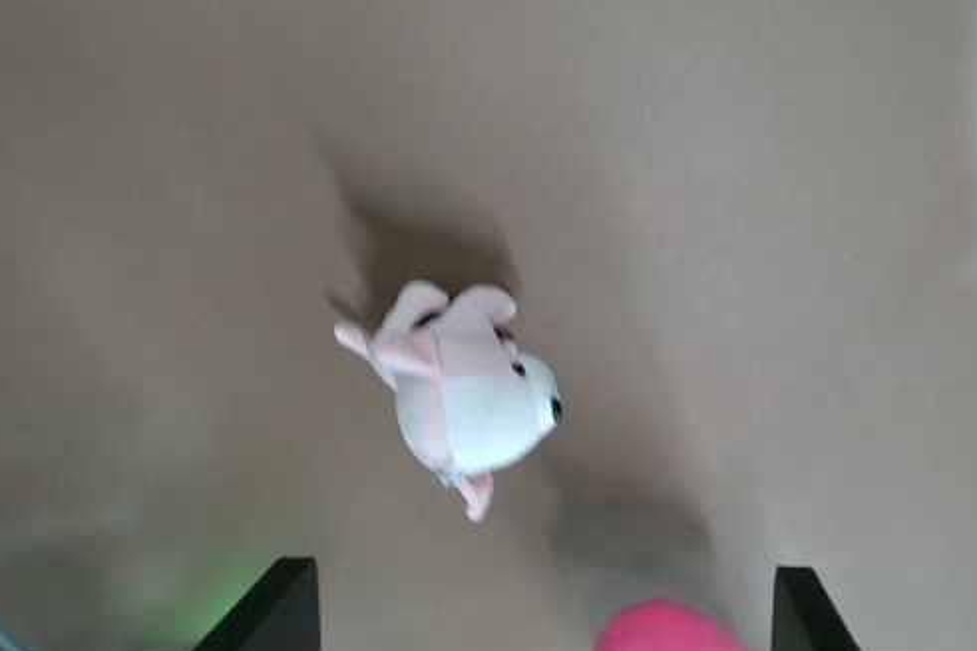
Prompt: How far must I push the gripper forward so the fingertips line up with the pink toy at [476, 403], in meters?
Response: ~0.411 m

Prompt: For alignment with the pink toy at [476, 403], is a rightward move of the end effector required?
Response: no

